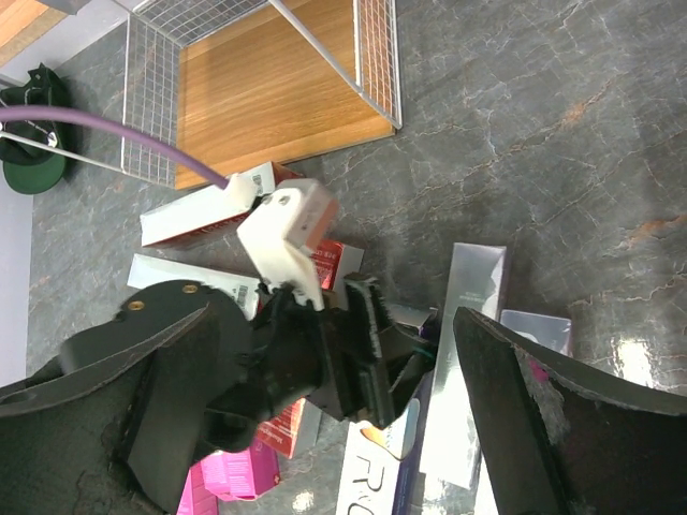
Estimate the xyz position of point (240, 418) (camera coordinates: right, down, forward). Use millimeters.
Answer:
(-52, 83, 216)

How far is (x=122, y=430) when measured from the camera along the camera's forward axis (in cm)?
8.3

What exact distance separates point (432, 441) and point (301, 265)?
16.8 cm

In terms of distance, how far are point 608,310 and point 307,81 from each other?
0.340 m

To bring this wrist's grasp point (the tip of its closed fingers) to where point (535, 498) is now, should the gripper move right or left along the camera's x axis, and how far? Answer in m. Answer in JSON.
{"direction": "right", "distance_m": 0.043}

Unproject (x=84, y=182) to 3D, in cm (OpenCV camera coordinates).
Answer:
(-40.5, -11.9, 65.4)

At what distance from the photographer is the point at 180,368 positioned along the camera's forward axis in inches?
4.44

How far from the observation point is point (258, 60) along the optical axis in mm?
468

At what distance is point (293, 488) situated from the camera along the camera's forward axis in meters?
0.406

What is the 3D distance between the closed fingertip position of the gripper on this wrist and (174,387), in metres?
0.059

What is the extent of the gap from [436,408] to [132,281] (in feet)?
1.164

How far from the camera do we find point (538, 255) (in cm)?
31.7

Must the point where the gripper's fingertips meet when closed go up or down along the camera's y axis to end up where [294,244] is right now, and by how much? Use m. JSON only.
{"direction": "up", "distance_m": 0.029}

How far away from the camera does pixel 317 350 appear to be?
25.6 centimetres

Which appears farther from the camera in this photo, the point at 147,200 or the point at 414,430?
the point at 147,200

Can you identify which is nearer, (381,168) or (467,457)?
(467,457)

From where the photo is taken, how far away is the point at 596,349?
292 mm

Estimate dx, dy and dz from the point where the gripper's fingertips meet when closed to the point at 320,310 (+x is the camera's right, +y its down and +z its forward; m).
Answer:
(-0.010, 0.010, 0.098)

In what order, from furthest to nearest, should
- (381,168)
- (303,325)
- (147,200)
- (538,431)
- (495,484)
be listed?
(147,200)
(381,168)
(303,325)
(495,484)
(538,431)

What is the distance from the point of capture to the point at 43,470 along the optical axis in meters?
0.062

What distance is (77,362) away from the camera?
0.466 ft

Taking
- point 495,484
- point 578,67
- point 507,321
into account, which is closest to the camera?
point 495,484

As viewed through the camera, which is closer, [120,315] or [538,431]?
[538,431]

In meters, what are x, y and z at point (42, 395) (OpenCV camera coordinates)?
(-0.054, 0.025, 0.074)

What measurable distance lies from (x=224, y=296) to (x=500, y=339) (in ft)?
0.377

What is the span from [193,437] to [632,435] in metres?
0.110

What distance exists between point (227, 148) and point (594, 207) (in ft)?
1.215
